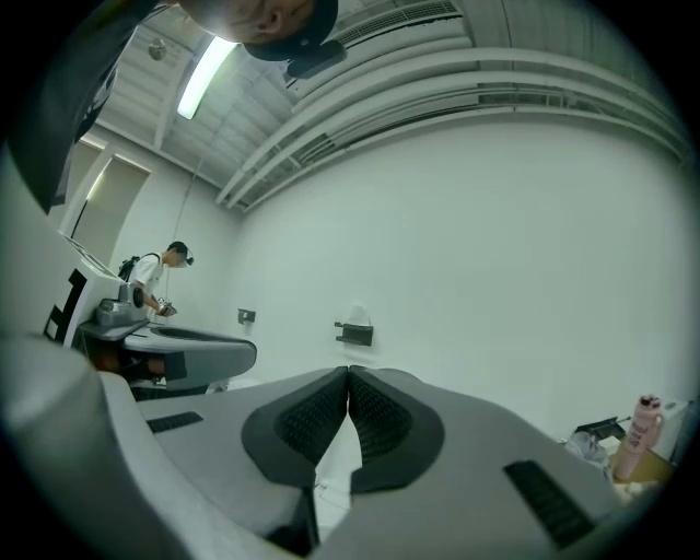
| estimated depth of point [481, 182] | 0.681 m |
| point [439, 295] depth value | 0.681 m |
| depth to point [447, 185] | 0.785 m |
| point [419, 293] camera distance | 0.731 m |
| range to point [298, 268] | 1.232 m |
| point [398, 220] distance from lens | 0.891 m |
